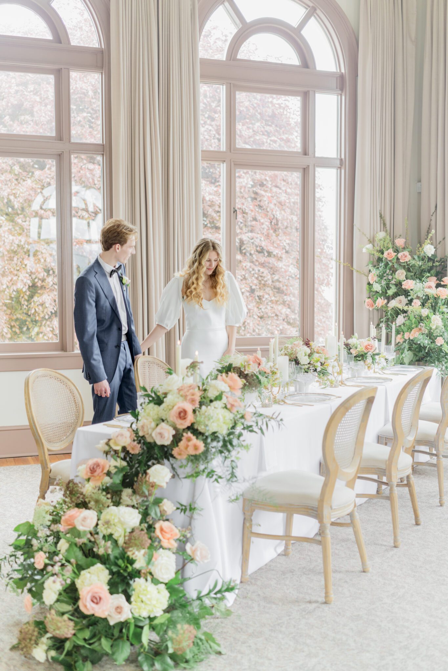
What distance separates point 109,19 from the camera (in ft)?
18.5

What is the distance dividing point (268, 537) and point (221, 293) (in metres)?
1.75

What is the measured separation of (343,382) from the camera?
14.4ft

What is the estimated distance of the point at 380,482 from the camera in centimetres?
373

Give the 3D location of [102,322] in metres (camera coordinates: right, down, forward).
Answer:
(-0.71, -0.08, 3.88)

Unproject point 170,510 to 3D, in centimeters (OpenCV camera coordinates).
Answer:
(-20, 67, 254)

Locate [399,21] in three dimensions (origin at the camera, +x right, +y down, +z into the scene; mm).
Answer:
(1754, -3142, 6625)

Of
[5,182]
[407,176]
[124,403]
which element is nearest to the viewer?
[124,403]

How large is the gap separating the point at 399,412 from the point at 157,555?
1.75 m

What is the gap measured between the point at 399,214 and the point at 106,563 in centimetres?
528

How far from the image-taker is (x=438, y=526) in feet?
12.7

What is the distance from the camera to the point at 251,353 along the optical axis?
6500mm

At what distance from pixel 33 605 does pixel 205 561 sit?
0.74 metres

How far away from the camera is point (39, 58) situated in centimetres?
559

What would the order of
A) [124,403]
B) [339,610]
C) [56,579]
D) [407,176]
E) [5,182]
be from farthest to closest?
1. [407,176]
2. [5,182]
3. [124,403]
4. [339,610]
5. [56,579]

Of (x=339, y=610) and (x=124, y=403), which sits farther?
(x=124, y=403)

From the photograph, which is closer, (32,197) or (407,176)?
(32,197)

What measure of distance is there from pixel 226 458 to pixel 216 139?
4.39 m

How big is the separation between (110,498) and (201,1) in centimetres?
497

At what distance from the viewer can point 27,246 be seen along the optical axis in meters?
5.75

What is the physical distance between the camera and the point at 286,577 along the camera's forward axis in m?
3.15

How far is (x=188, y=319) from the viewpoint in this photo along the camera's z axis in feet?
14.3

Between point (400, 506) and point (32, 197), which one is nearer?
point (400, 506)
